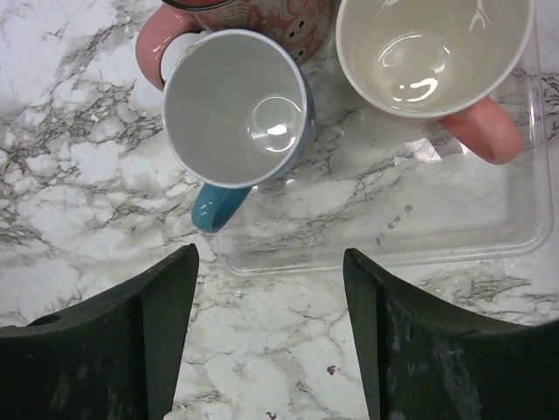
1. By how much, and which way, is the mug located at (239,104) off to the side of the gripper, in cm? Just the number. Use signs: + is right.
-2.4
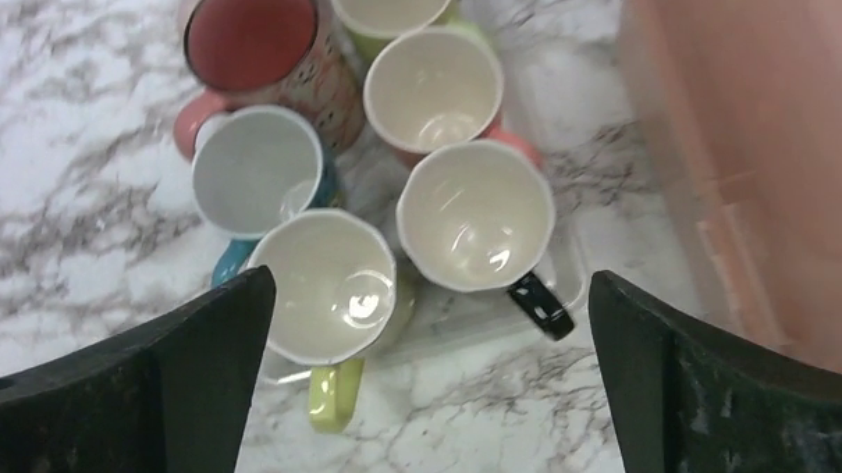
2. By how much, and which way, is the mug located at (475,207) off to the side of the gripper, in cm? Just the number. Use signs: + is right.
2.2
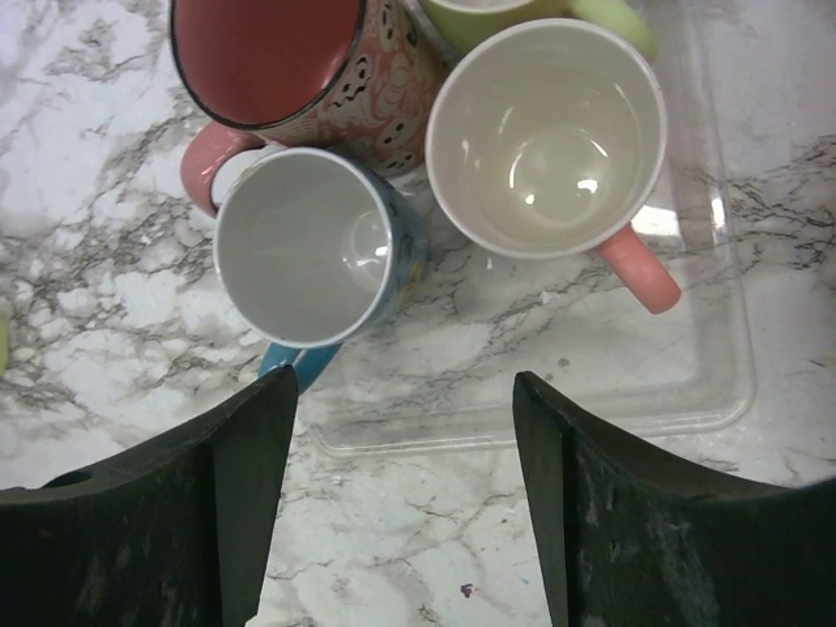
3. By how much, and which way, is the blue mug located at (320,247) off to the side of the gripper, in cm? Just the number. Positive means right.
-4.9
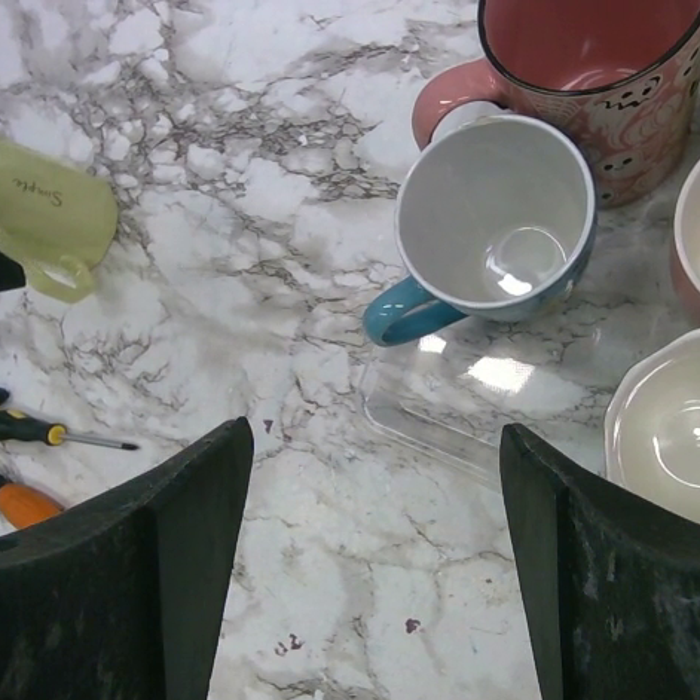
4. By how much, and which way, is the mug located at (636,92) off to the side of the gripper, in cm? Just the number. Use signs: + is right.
9.6
